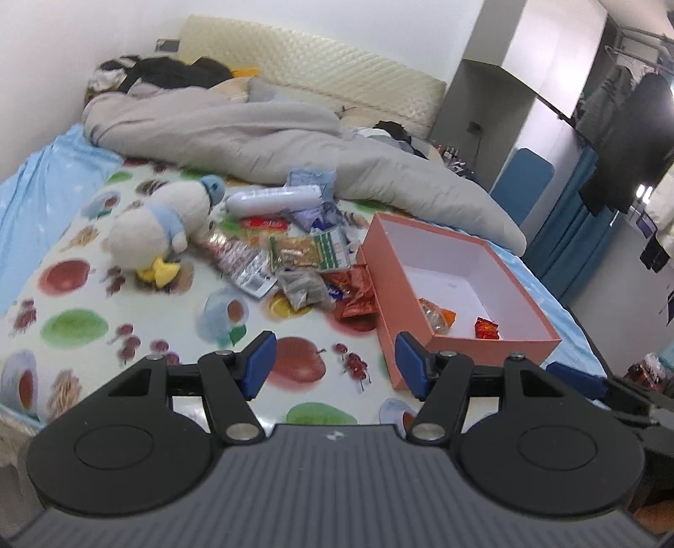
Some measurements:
Against the white plush duck, is the white tube nearer to or farther from the camera? Reply closer or farther. Farther.
I'm trying to figure out the layout here. Is the pink box at (415,259) on the left or the right of the white tube in the photo? Right.
To place the white plush duck at the pink box at (415,259), which direction across the image would it travel, left or right? Right.
Seen from the camera, does the pink box at (415,259) appear closer or farther than the white plush duck? Farther.
If the fingers spread to 30 mm, is the white tube too wide for them? Return a boolean. True
